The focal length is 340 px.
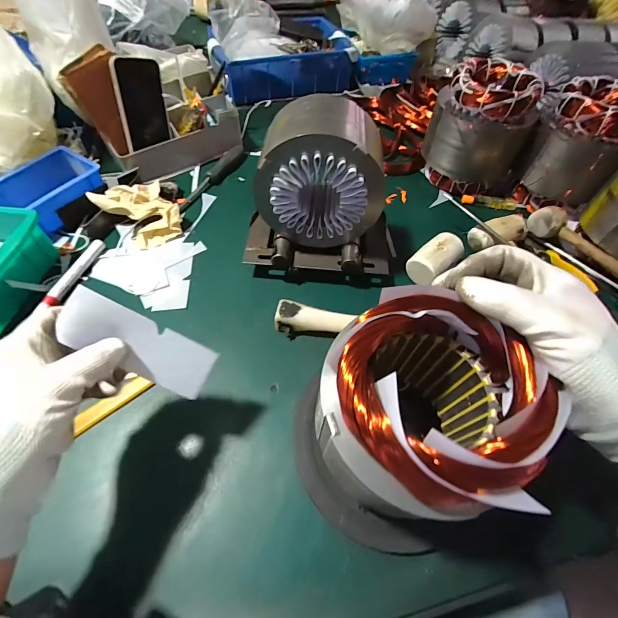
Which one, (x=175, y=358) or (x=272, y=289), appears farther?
(x=272, y=289)

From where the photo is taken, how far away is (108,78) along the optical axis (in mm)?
485

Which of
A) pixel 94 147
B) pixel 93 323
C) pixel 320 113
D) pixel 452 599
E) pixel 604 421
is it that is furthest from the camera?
pixel 94 147

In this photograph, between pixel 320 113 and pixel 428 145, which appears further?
pixel 428 145

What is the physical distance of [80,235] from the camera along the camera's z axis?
1.682 ft

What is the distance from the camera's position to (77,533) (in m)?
0.31

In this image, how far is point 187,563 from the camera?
0.30 metres

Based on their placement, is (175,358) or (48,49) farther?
(48,49)

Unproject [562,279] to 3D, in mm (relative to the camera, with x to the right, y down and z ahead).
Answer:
(165, -19, 220)

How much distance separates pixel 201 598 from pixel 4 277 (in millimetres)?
415

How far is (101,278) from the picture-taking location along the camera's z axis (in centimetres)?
47.2

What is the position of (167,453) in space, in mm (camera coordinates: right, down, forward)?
(-146, 148, 348)

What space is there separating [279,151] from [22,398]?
0.30 meters

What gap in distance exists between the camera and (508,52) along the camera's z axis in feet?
2.35

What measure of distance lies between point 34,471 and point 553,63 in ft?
3.17

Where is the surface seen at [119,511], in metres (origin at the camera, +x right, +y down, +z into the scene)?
(-0.174, 0.187, 0.312)

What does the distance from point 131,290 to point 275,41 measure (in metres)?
0.66

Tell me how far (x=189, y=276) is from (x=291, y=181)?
0.20 m

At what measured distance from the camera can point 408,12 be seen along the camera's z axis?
2.396 ft

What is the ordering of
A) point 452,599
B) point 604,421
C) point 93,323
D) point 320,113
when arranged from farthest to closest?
1. point 320,113
2. point 452,599
3. point 93,323
4. point 604,421

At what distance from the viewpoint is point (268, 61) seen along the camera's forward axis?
27.70 inches

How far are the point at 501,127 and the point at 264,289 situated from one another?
41.6cm

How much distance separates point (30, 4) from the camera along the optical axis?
483mm
